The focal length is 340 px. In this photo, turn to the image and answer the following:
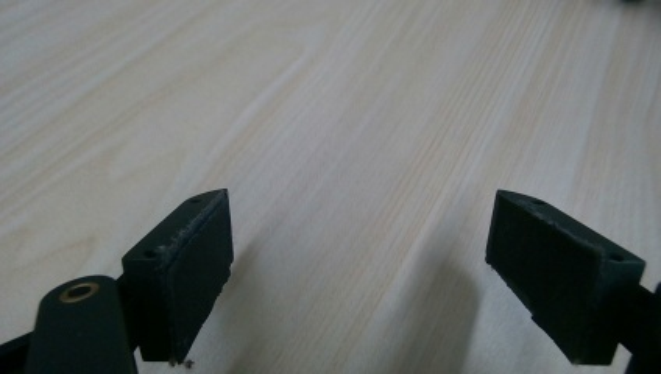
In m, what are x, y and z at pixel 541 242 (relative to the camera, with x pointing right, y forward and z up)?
(0.047, 0.075, -0.012)

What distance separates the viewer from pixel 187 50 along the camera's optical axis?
15.5 cm

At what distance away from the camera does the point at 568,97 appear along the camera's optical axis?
0.491ft

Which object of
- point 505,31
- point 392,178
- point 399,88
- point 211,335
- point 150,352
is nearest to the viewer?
point 150,352

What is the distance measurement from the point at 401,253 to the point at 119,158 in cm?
10.9

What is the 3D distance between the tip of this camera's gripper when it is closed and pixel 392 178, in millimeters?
21

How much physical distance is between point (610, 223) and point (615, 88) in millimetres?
73

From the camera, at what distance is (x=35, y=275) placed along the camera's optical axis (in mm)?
105

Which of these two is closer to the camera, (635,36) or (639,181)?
(639,181)

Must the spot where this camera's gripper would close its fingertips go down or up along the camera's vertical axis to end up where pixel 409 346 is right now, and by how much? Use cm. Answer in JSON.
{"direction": "down", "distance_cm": 4.0}

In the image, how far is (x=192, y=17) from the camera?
0.17m

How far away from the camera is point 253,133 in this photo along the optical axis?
134mm

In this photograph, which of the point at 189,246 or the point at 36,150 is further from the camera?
the point at 36,150

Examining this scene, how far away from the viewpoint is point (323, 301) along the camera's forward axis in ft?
0.34

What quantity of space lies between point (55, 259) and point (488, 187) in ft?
0.49

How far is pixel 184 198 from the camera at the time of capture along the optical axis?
12.0cm

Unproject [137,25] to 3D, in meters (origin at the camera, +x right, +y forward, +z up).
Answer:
(-0.093, 0.163, 0.078)

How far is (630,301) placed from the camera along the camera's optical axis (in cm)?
6.3

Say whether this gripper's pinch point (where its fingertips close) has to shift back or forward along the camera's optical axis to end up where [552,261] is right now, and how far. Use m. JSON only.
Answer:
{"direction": "back", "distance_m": 0.041}

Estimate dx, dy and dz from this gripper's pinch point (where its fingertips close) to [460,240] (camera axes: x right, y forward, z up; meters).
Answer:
(0.035, 0.002, -0.011)

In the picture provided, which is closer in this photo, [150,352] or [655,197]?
[150,352]

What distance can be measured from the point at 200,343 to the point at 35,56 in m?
0.15

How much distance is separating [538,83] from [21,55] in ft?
0.77

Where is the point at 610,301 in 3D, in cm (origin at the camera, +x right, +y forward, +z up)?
(5.3, 6.3, -2.2)

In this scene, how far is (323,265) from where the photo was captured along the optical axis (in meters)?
0.11

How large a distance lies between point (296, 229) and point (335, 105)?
0.06 m

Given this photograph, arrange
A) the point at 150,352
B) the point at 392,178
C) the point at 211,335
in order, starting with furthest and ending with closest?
the point at 392,178, the point at 211,335, the point at 150,352
